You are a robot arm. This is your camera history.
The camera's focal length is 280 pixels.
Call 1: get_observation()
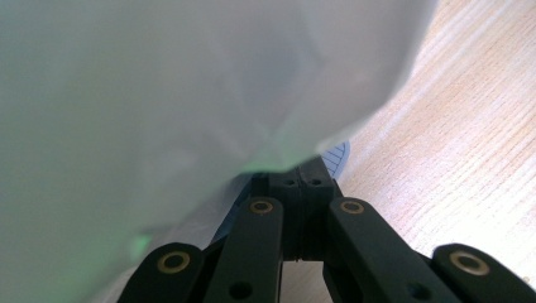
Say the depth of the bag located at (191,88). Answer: 13.0 centimetres
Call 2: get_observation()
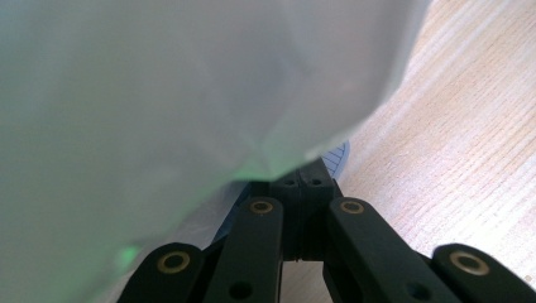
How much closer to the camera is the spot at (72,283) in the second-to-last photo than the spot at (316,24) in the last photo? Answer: 3.1 centimetres
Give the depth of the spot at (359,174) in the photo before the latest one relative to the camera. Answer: 11.7 centimetres
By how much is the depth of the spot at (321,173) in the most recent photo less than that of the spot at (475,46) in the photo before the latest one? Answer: 4.2 centimetres
